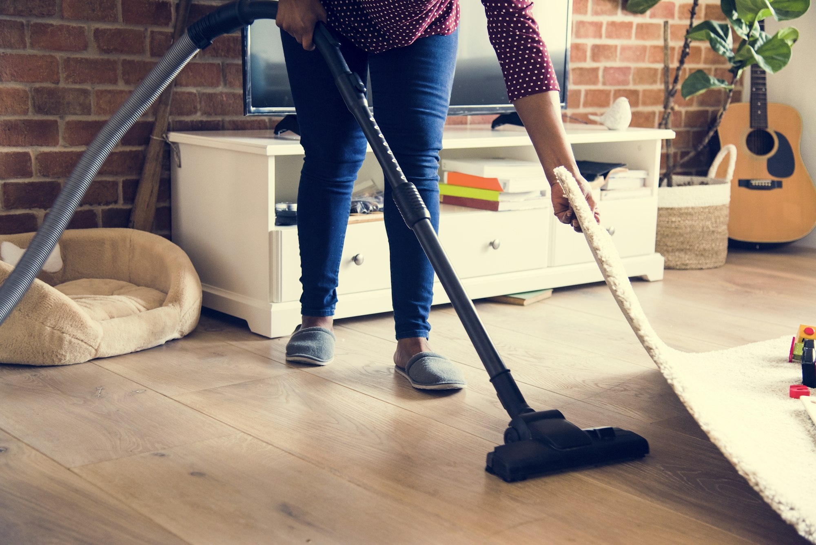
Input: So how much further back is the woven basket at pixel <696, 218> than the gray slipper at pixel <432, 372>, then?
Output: About 1.33 m.
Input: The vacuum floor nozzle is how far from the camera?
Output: About 2.38 m.
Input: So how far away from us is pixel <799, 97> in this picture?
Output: About 4.70 m.
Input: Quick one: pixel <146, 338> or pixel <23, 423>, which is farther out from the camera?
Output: Pixel <146, 338>.
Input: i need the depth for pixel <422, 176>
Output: About 2.76 m.
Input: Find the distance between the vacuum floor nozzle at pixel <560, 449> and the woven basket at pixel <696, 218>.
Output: About 1.89 m.
